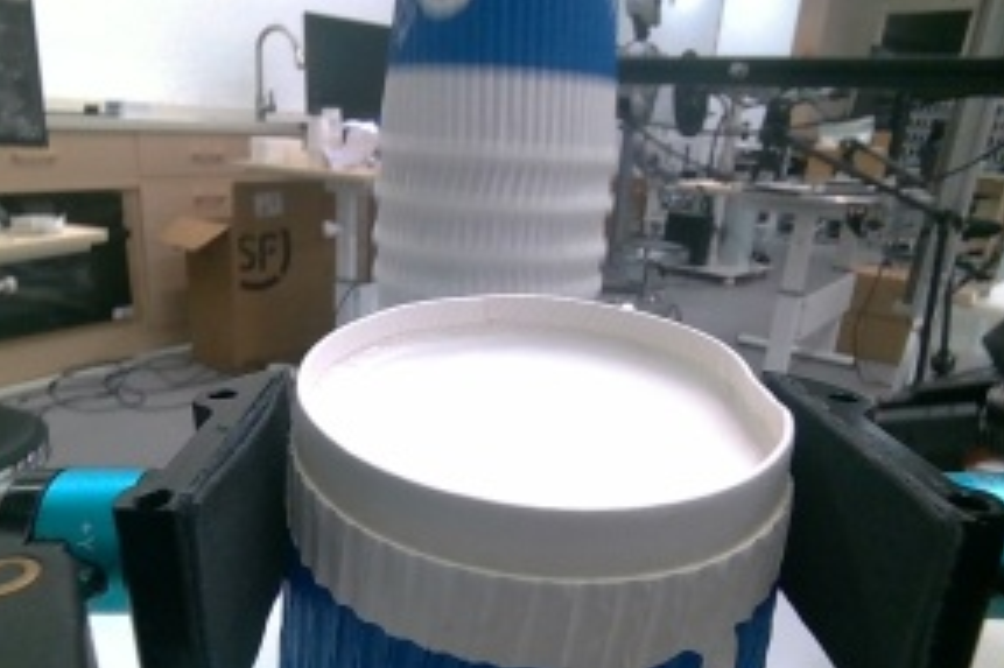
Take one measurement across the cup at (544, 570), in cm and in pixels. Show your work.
Physical span ~ 5.2 cm
Endpoints: (299, 560), (774, 581)
Span in the image = sqrt((774 - 299)**2 + (581 - 560)**2) = 475 px
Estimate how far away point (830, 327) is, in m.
3.19
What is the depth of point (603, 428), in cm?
9.1
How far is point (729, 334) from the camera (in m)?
3.45
